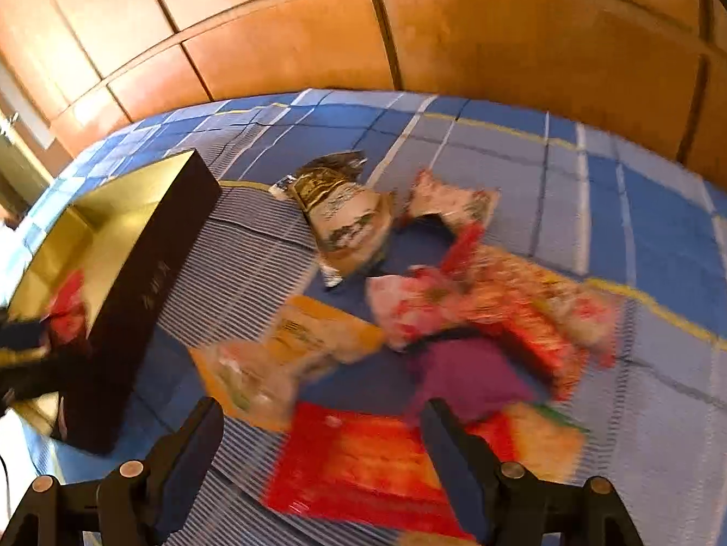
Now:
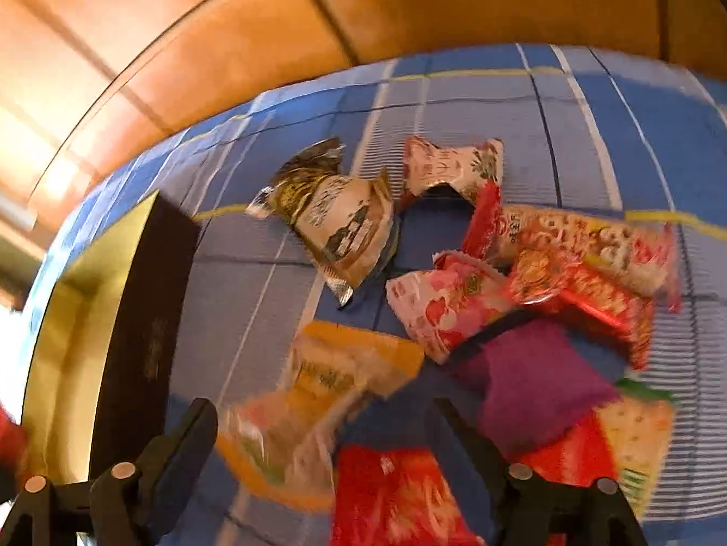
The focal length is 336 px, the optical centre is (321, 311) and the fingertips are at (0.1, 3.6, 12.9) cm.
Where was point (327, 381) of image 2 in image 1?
[302, 340]
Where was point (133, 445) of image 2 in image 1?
[116, 358]
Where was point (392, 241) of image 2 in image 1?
[383, 248]
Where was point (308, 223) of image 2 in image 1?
[319, 215]
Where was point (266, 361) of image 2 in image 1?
[254, 314]
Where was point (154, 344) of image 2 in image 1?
[155, 281]
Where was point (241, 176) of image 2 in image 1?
[270, 159]
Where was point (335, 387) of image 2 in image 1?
[308, 346]
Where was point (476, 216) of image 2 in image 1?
[457, 245]
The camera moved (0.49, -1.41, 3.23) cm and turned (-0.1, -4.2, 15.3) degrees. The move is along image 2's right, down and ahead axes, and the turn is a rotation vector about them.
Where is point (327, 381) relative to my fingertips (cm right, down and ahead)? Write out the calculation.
Match in image 1: (302, 340)
Lens distortion: small
Without the rotation = (302, 340) rotated by (0.1, 4.2, -15.3) degrees = (335, 340)
Parallax in y = 340 − 381 = -41 px
Pixels from centre = 340 − 311 = 29 px
Depth = (focal length × move down − pixels from centre × move ahead) / parallax = (336 × (-1.41) − 29 × 3.23) / (-41) = (-473.76 − 93.67) / (-41) = -567.43 / (-41) = 13.8 cm
Right of the camera = (x − centre x) × depth / focal length = (327 − 321) × 13.8 / 336 = 0.2 cm
Down from the camera = (y − centre y) × depth / focal length = (381 − 311) × 13.8 / 336 = 2.9 cm
From the fingertips = (right, down, depth) − fingertips = (0.2, 2.9, 13.8) − (0.1, 3.6, 12.9) = (0.1, -0.7, 0.9) cm
Between the fingers? maybe
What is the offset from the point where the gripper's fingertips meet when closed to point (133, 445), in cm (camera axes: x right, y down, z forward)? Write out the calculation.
Match in image 1: (116, 358)
Lens distortion: too large to triangulate
Depth by eye ≈ 17.6 cm
Right of the camera ≈ -11.9 cm
Down from the camera ≈ 8.5 cm
From the fingertips = (right, down, depth) − fingertips = (-11.9, 8.5, 17.6) − (0.1, 3.6, 12.9) = (-12.0, 4.9, 4.7) cm
Between the fingers? no
